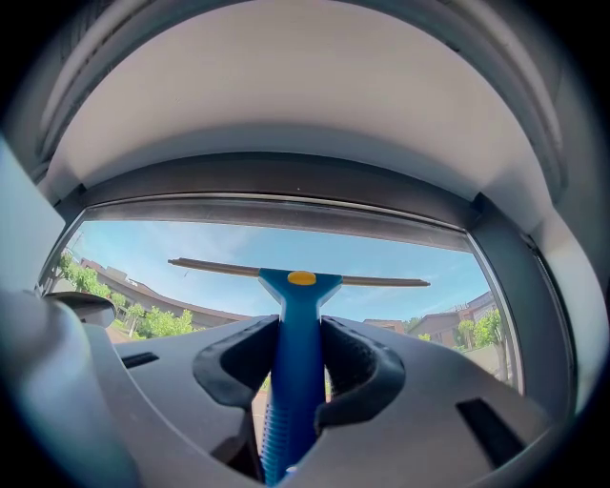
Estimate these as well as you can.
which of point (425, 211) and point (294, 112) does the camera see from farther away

Looks like point (425, 211).

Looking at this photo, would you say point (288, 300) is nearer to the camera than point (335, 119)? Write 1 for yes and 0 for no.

1

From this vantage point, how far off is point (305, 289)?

It's 117 mm away.

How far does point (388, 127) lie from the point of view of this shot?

Looks like 195 mm.

